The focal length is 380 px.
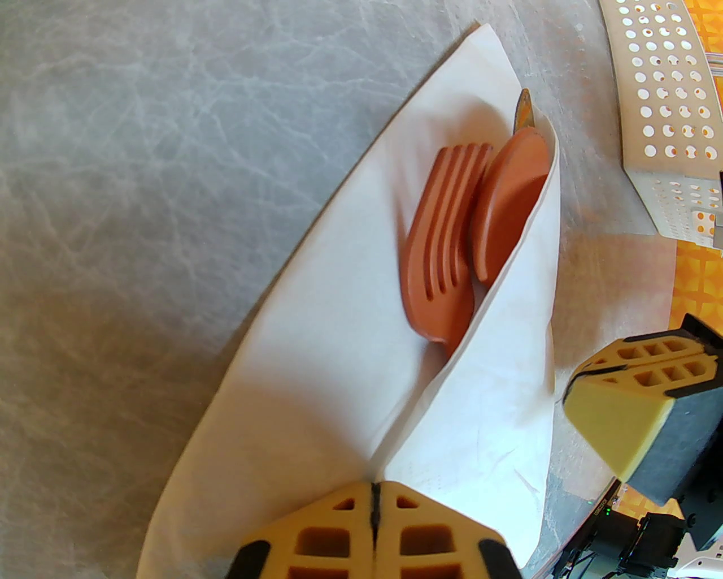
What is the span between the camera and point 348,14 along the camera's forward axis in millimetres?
67

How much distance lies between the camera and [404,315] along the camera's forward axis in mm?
89

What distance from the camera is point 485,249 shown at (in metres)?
0.088

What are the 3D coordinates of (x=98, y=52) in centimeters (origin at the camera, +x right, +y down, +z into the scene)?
(-4.6, -4.3, 4.0)

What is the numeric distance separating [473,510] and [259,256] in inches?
4.61

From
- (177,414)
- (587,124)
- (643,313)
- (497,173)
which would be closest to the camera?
(177,414)

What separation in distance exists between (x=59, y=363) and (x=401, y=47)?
100mm

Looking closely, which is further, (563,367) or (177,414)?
(563,367)

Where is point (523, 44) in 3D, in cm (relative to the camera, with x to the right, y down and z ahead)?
(6.2, -10.0, 11.0)

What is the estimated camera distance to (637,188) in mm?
205

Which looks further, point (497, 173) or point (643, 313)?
point (643, 313)

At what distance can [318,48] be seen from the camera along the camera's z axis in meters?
0.065

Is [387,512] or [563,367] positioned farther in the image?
[563,367]

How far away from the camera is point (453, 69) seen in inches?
3.46

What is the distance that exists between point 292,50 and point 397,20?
1.34 inches

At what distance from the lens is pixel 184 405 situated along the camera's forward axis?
0.201 ft

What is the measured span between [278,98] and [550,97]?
12.0 centimetres

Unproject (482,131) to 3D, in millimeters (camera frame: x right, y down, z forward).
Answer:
(34, -49, 98)

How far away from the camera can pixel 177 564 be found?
6.1 cm

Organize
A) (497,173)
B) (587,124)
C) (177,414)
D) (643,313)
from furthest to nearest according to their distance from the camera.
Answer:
(643,313)
(587,124)
(497,173)
(177,414)

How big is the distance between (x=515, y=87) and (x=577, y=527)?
421 millimetres

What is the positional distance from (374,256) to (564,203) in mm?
102

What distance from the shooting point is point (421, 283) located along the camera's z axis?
87mm
